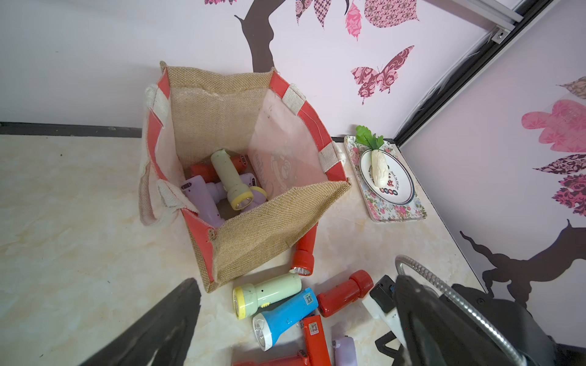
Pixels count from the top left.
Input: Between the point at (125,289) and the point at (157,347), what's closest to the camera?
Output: point at (157,347)
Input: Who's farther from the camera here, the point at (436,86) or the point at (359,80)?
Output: point at (436,86)
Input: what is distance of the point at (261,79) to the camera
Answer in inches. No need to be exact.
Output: 14
